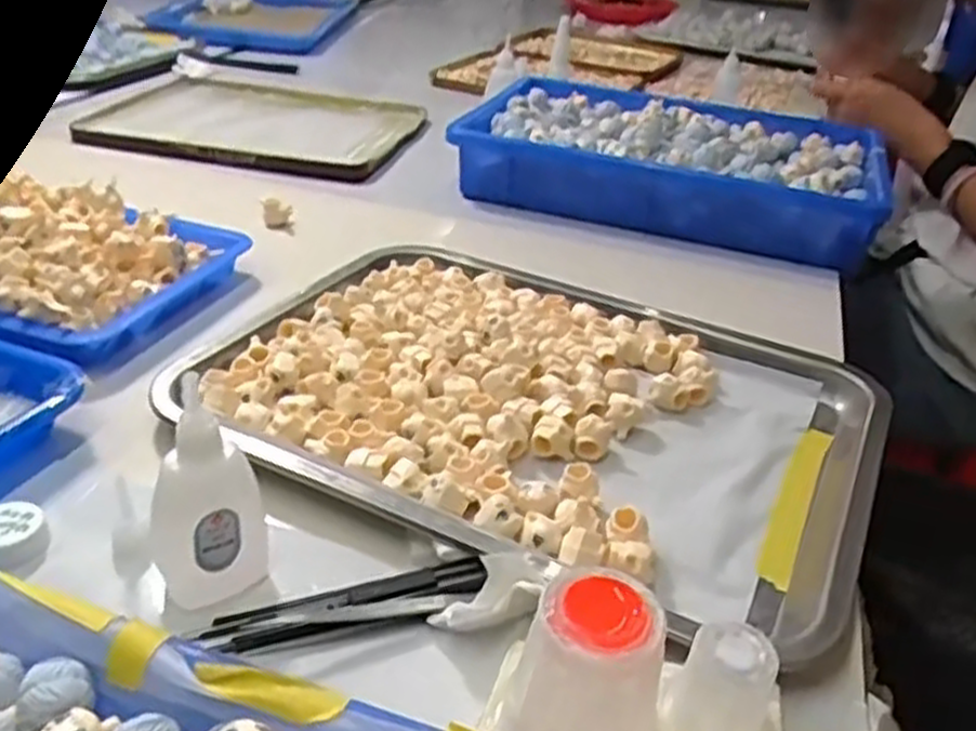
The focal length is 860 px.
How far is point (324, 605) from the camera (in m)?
0.336
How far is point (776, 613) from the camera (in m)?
0.463
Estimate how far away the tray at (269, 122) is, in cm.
90.2
